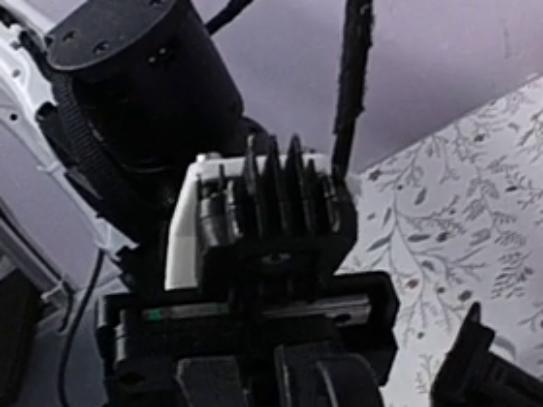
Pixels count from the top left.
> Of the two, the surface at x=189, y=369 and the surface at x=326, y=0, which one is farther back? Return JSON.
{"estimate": "surface at x=326, y=0"}
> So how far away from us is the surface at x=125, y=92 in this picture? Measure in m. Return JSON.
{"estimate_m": 0.222}
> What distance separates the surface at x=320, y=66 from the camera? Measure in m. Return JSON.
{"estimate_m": 0.758}
